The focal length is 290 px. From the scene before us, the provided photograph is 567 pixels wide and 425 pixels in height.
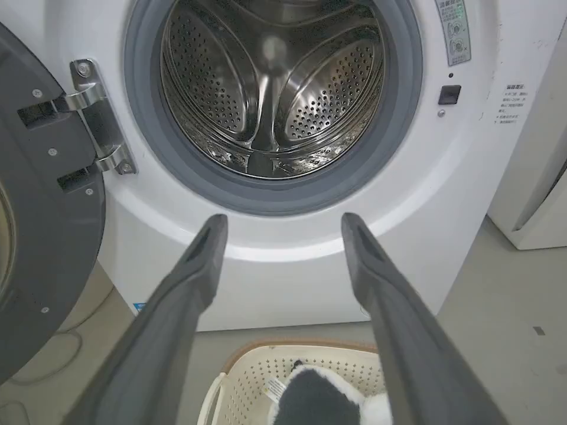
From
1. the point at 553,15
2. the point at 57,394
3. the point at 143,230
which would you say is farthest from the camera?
the point at 57,394

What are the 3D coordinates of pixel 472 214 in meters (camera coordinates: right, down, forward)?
(0.282, 0.003, 0.424)

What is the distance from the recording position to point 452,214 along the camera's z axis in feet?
1.39

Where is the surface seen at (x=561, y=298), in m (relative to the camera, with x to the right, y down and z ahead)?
(0.646, 0.203, 0.639)

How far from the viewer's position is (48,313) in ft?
1.15

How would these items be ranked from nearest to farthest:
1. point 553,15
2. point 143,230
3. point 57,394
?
point 553,15 → point 143,230 → point 57,394

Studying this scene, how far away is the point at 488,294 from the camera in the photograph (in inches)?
26.26

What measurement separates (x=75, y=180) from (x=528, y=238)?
3.122 ft

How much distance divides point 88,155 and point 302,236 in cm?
30.6

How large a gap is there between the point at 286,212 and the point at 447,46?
0.951ft

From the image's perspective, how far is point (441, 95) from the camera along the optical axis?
0.34 m

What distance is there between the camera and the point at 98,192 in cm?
34.5

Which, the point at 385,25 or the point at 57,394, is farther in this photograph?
the point at 57,394

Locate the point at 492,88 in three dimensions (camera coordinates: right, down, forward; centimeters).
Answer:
(23.5, -14.0, 31.1)

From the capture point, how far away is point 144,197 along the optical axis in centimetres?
41.9

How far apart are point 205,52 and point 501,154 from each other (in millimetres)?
615

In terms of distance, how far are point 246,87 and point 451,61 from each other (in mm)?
500

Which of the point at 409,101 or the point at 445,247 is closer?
the point at 409,101

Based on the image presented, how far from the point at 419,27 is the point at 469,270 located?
25.37 inches

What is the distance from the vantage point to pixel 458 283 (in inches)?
27.54

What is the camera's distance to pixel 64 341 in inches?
25.80

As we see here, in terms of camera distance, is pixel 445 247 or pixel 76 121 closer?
pixel 76 121

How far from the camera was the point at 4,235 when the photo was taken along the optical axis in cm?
28.2
